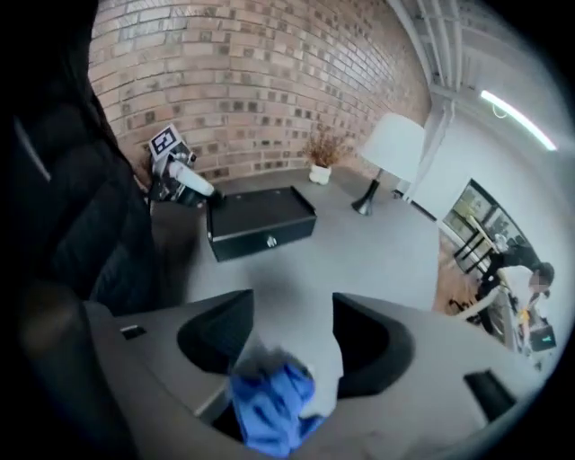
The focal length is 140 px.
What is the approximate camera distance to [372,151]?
34.3 cm

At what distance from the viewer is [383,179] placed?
184.2 cm

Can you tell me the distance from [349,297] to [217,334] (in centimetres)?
8.1

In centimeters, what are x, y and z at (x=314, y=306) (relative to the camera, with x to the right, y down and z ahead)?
(5.1, 15.3, 23.7)

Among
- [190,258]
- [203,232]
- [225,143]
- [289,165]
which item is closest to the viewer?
[190,258]

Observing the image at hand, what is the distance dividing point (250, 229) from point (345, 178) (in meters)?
0.726

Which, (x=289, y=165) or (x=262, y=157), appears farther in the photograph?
(x=289, y=165)

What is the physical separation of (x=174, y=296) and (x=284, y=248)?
0.864 ft

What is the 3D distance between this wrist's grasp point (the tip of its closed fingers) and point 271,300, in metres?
0.158

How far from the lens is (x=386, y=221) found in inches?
19.48

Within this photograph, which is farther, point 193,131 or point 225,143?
point 225,143

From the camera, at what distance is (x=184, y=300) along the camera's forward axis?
8.01 inches

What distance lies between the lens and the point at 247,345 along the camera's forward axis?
174mm

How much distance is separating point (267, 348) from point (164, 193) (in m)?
0.346

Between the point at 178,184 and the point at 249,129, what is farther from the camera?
the point at 249,129

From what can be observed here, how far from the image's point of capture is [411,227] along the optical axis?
0.496 meters

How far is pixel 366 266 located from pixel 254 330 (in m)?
0.300

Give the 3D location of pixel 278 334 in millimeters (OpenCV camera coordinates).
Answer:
(-16, 181, 194)

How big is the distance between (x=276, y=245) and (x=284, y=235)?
34 millimetres

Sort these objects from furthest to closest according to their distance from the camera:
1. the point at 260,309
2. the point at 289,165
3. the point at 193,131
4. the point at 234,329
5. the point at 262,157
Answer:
the point at 289,165
the point at 262,157
the point at 193,131
the point at 260,309
the point at 234,329

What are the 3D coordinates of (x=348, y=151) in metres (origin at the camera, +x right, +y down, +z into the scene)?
(0.521, -0.665, 1.033)

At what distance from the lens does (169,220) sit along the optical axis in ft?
1.109

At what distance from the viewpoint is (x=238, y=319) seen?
0.073m

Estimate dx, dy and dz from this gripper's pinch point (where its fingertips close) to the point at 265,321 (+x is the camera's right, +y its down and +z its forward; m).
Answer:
(-0.033, 0.111, 0.101)

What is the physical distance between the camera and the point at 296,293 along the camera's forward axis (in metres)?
0.254

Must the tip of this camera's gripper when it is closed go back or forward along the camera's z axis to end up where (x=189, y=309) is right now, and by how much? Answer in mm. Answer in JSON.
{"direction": "back", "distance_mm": 54}

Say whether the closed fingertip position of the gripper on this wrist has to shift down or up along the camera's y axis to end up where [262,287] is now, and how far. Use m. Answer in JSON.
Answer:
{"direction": "down", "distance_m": 0.067}
